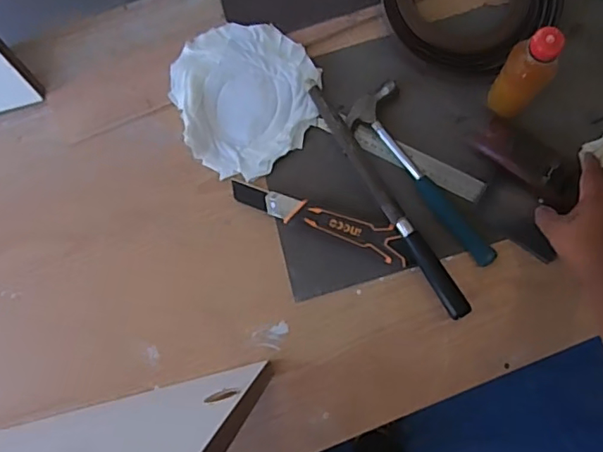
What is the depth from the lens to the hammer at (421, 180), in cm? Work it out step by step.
Edge pixels: (379, 88), (485, 266)
Real span across the line of sight: about 24.9 cm
Span in pixels = sqrt((485 - 379)^2 + (266 - 88)^2) = 207 px
Focal length: about 540 px
Distance = focal length * real span / span in pixels = 540 * 24.9 / 207 = 65.0 cm
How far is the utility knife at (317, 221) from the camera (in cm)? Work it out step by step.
Edge pixels: (231, 181), (409, 253)
Real span across the line of sight: about 22.7 cm
Span in pixels = sqrt((409 - 231)^2 + (253 - 181)^2) = 192 px
Distance = focal length * real span / span in pixels = 540 * 22.7 / 192 = 63.8 cm
